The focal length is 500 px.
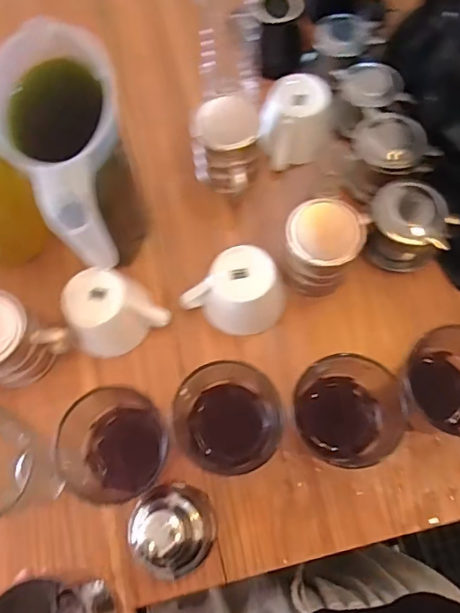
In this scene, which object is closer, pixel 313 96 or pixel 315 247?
pixel 315 247

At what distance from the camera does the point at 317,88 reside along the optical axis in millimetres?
563

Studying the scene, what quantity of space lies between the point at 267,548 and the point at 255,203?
370 mm

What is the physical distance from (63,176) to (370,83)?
38.6cm

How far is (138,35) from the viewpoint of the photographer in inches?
26.68

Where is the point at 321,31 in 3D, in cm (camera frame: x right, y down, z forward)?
(11.3, -33.9, 61.7)

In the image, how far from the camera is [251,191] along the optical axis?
0.604m

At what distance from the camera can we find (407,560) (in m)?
0.584

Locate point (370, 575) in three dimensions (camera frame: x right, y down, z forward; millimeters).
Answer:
(153, 293, 548)

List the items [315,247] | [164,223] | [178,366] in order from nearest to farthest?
1. [315,247]
2. [178,366]
3. [164,223]

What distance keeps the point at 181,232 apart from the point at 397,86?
30.1 cm

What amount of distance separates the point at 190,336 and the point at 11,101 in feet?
0.905

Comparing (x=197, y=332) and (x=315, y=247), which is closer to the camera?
(x=315, y=247)

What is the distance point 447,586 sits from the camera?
0.526 meters

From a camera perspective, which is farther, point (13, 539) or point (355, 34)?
point (355, 34)

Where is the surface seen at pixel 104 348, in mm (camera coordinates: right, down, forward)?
(-133, 45, 535)

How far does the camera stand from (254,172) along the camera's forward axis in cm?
60.9

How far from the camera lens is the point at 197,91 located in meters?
0.643

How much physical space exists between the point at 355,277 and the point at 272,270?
11.5 cm

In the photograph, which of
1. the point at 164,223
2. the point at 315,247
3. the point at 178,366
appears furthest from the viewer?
the point at 164,223

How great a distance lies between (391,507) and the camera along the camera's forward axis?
482 mm

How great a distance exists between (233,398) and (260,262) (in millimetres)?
137

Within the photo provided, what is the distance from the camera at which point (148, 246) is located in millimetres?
578
